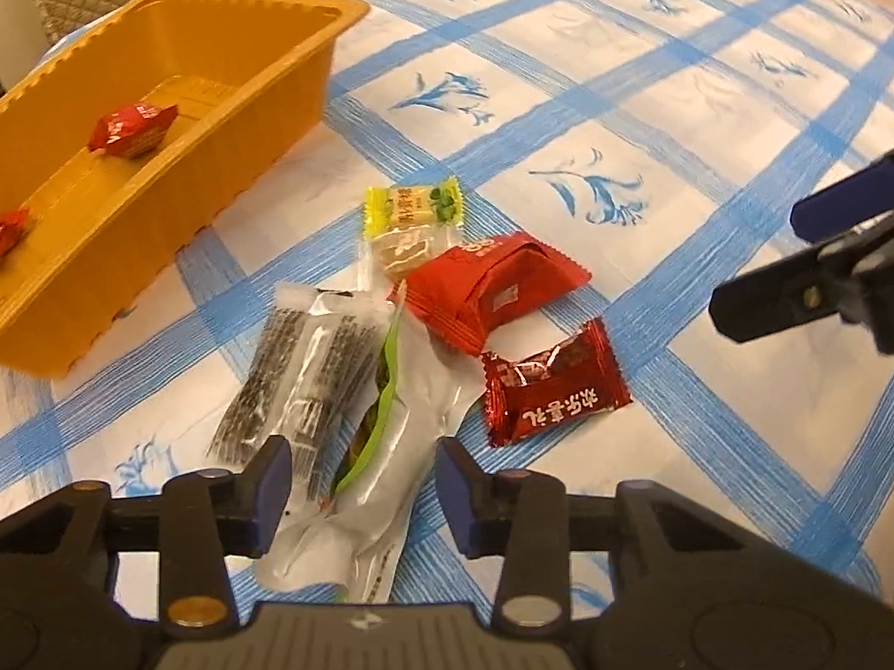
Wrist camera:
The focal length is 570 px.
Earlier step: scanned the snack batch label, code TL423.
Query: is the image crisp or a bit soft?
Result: It's a bit soft and grainy, but the main items are still easy to make out.
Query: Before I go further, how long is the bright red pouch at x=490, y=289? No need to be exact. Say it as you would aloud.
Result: six centimetres
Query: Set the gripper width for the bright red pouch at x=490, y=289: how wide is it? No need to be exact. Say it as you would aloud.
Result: three centimetres
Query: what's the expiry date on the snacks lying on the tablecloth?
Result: can't tell from the photo
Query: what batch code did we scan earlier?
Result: TL423
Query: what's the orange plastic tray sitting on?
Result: a blue and white tablecloth
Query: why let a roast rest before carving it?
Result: Resting helps the meat hold on to its juices when it's cut.
